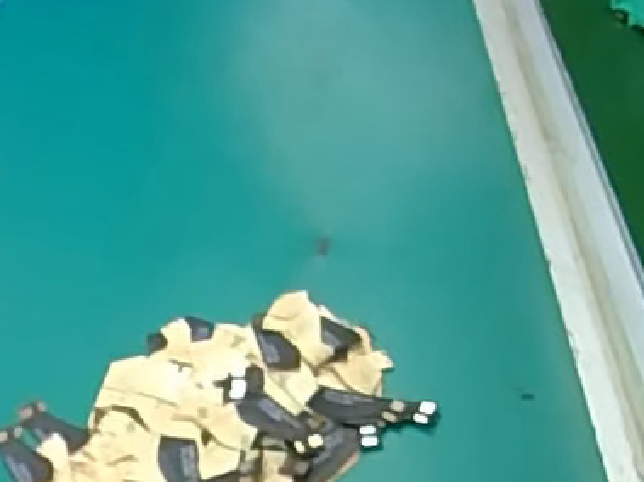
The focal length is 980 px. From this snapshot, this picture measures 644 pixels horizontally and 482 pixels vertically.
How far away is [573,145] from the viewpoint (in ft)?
1.570

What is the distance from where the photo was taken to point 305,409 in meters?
0.371

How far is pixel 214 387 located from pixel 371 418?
63 millimetres

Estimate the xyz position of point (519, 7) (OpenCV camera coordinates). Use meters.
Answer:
(0.122, -0.145, 0.591)

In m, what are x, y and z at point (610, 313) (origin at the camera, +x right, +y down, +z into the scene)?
(0.117, 0.029, 0.391)

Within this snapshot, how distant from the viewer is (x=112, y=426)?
14.88 inches

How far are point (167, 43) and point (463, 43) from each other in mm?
212

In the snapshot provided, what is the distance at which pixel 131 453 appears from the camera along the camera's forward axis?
0.365 m

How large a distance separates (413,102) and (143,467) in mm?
320

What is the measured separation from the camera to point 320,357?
0.391 m

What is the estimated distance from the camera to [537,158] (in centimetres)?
47.6

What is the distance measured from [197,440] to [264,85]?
0.320 meters

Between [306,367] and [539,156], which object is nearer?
[306,367]

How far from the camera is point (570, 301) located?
0.399 meters

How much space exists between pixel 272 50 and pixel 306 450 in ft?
1.107

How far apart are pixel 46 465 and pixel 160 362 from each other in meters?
0.057

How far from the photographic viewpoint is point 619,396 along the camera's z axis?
1.204ft

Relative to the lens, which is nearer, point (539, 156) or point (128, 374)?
point (128, 374)

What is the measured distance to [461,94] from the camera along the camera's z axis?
1.947ft

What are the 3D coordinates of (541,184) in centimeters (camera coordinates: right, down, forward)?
(10.6, -2.7, 46.5)
